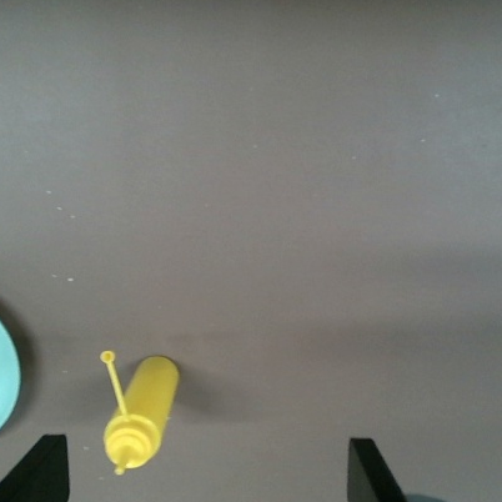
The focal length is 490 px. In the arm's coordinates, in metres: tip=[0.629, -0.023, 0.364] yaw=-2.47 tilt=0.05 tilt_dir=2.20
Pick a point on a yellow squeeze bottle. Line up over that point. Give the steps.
Yellow squeeze bottle: pixel (135, 430)
Spot straight below the gripper: (232, 272)
Offset right in the image: about -0.079 m
Offset up in the image: about -0.106 m
Image right, in the arm's axes = (cos(yaw), sin(yaw)) = (cos(-2.47), sin(-2.47)) = (-0.783, -0.622)
Image up, in the arm's axes = (-sin(yaw), cos(yaw)) = (0.622, -0.783)
Move = offset right * image right + offset up * image up = -0.079 * (-0.783, -0.622) + (-0.106) * (0.622, -0.783) = (-0.004, 0.132) m
New position = tip + move = (0.629, -0.023) + (-0.004, 0.132) = (0.625, 0.109) m
Distance to move = sqrt((-0.004)^2 + 0.132^2) = 0.132 m
Lined up before the move (within 0.02 m)? 0.132 >= 0.02, so no
